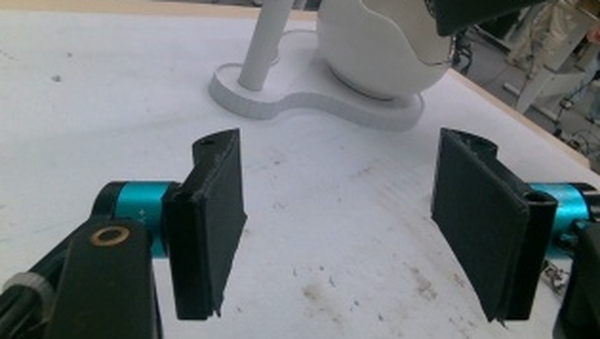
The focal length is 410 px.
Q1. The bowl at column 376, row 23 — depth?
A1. 33.1 cm.

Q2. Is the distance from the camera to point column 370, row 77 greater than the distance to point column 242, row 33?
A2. No.

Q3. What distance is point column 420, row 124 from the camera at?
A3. 42.6 cm.

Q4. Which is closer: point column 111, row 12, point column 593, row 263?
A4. Point column 593, row 263.

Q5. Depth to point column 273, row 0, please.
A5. 28.1 cm.

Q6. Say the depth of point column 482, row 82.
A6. 301.6 cm.

